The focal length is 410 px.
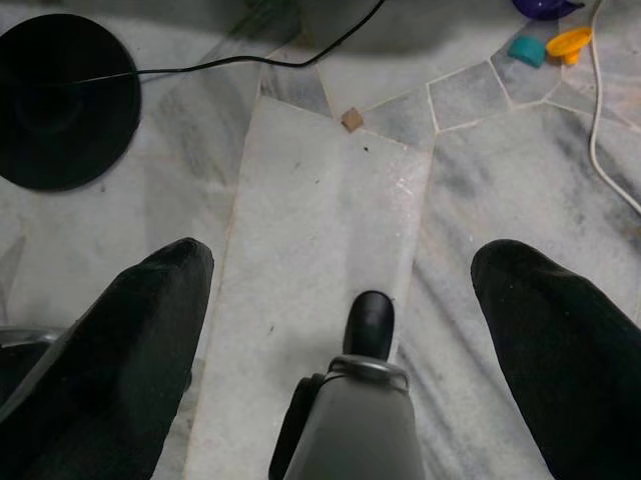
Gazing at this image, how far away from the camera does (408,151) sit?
622 mm

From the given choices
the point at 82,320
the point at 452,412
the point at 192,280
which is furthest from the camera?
the point at 452,412

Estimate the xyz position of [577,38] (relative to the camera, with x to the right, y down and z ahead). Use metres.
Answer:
(0.374, -0.287, 0.580)

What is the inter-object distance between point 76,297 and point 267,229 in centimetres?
34.2

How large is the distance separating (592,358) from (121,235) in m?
0.704

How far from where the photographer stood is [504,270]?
88mm

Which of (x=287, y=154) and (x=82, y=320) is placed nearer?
(x=82, y=320)

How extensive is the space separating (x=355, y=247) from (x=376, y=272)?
50 mm

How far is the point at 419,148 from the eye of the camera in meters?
0.621

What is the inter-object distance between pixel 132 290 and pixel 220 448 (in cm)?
66.0

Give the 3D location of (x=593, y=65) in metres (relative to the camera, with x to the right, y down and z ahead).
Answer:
(0.409, -0.255, 0.597)

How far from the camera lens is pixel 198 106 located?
656 mm

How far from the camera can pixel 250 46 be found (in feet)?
2.131

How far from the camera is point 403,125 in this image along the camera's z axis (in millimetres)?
624

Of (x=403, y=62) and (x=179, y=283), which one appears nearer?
(x=179, y=283)

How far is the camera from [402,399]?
276 millimetres

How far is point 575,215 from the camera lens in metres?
0.595

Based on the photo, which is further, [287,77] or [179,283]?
[287,77]

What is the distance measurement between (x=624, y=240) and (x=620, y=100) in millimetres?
208

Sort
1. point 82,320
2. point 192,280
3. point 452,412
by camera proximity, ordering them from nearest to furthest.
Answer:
1. point 82,320
2. point 192,280
3. point 452,412

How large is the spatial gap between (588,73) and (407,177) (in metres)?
0.310

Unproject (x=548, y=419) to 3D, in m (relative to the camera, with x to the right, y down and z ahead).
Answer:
(0.042, 0.034, 0.073)

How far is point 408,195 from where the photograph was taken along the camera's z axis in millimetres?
620
